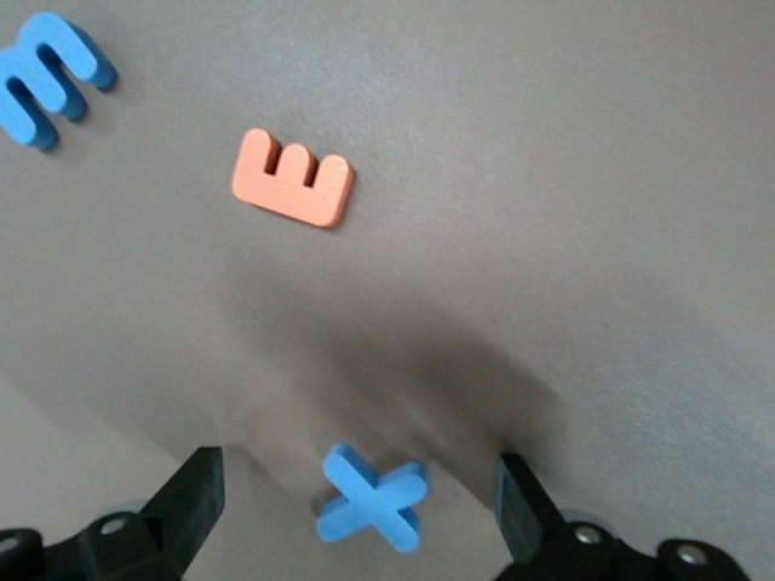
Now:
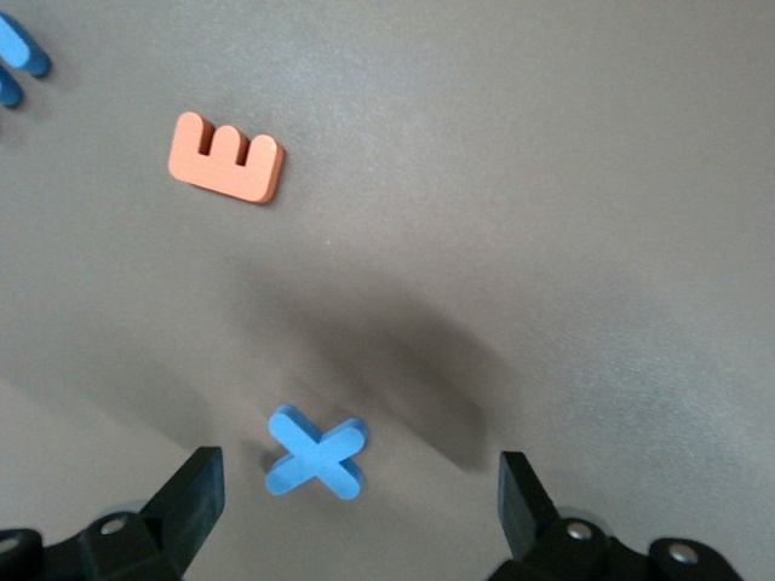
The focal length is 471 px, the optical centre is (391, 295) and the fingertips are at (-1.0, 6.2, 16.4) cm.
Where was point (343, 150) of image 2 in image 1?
[418, 173]
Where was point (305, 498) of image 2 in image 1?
[359, 547]
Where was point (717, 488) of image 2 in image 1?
out of view
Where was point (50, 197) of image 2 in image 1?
[107, 213]
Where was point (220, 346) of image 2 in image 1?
[274, 377]
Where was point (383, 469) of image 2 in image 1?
[444, 519]
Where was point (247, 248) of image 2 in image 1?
[309, 275]
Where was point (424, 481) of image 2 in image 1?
[488, 535]
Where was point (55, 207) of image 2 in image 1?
[111, 224]
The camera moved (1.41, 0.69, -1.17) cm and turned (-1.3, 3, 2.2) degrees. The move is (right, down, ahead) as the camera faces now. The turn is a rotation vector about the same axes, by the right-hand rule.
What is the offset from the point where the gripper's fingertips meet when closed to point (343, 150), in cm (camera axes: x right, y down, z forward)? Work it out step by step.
In image 1: (418, 173)
Lens distortion: small
Without the rotation = (418, 173) rotated by (1.3, -3, -2.2) degrees = (388, 161)
Disparity in x = 388 - 343 = 45 px
Pixels from centre = 388 - 391 = -3 px
Depth = (focal length * move right - pixels from centre * move ahead) / disparity = (471 * 1.41 - (-3) * (-1.17)) / 45 = (664.11 - 3.51) / 45 = 660.6 / 45 = 14.7 cm
Right of the camera = (x - centre x) * depth / focal length = (343 - 391) * 14.7 / 471 = -1.5 cm
Down from the camera = (y - centre y) * depth / focal length = (150 - 295) * 14.7 / 471 = -4.5 cm
Offset = (right, down, depth) - fingertips = (-1.5, -4.5, 14.7) - (-1.0, 6.2, 16.4) = (-0.5, -10.7, -1.7) cm
Between the fingers? no
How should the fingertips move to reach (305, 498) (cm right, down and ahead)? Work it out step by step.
In image 1: (359, 547)
Lens distortion: small
Without the rotation = (359, 547) rotated by (1.3, -3, -2.2) degrees = (344, 536)
Disparity in x = 344 - 305 = 39 px
Pixels from centre = 344 - 391 = -47 px
Depth = (focal length * move right - pixels from centre * move ahead) / disparity = (471 * 1.41 - (-47) * (-1.17)) / 39 = (664.11 - 54.99) / 39 = 609.12 / 39 = 15.6 cm
Right of the camera = (x - centre x) * depth / focal length = (305 - 391) * 15.6 / 471 = -2.8 cm
Down from the camera = (y - centre y) * depth / focal length = (498 - 295) * 15.6 / 471 = 6.7 cm
Offset = (right, down, depth) - fingertips = (-2.8, 6.7, 15.6) - (-1.0, 6.2, 16.4) = (-1.8, 0.5, -0.8) cm
Between the fingers? yes
